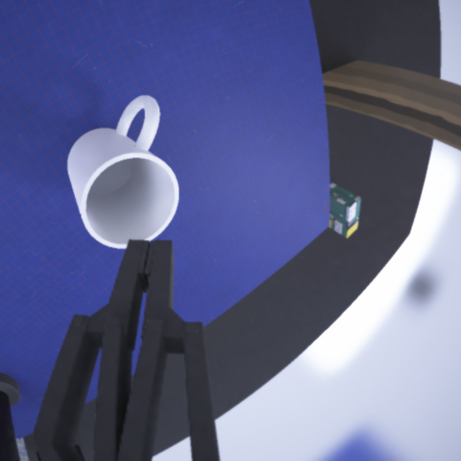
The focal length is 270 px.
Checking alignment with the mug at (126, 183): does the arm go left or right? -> The side of the gripper that the mug at (126, 183) is on is the left.
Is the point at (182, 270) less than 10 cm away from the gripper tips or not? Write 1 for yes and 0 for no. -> 0
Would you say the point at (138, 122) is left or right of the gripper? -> To bring the tool in line with the point at (138, 122), nudge it left.
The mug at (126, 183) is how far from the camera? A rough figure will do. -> The camera is separated from the mug at (126, 183) by 26 cm.
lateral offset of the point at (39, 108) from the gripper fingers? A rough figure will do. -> To line the gripper up with the point at (39, 108), it needs to move 11 cm to the left.
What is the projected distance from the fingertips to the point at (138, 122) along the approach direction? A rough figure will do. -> The point at (138, 122) lies ahead of the gripper tips, along the gripper axis, by 15 cm.
